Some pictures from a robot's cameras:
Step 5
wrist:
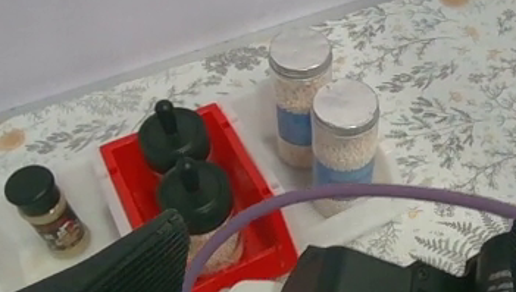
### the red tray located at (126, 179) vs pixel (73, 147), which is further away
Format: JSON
{"result": "pixel (73, 147)"}

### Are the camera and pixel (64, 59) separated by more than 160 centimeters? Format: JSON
{"result": false}

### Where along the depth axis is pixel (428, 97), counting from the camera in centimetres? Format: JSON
{"result_cm": 72.8}

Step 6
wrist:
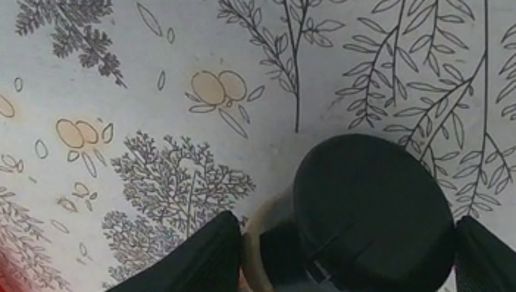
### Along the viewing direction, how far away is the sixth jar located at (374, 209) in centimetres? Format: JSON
{"result_cm": 13.1}

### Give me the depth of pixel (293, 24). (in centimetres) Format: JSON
{"result_cm": 14.3}

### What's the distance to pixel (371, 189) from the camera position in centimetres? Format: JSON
{"result_cm": 13.4}

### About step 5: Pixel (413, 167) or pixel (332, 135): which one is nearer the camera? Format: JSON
{"result": "pixel (332, 135)"}

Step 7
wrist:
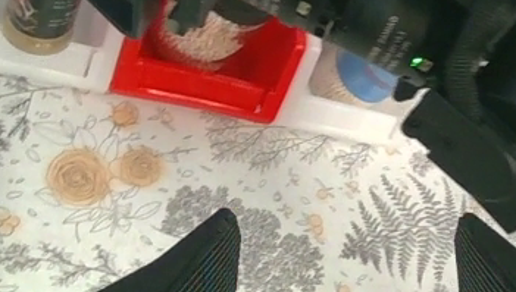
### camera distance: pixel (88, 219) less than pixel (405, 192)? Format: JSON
{"result": true}

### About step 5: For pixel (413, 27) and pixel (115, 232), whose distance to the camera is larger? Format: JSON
{"result": "pixel (413, 27)"}

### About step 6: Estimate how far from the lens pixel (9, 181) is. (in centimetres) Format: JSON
{"result_cm": 23.9}

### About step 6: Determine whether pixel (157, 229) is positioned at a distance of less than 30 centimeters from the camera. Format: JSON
{"result": true}

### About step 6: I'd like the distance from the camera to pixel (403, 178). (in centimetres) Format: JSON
{"result_cm": 13.9}

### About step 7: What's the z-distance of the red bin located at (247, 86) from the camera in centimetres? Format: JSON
{"result_cm": 46.3}

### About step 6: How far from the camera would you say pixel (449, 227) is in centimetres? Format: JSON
{"result_cm": 13.4}

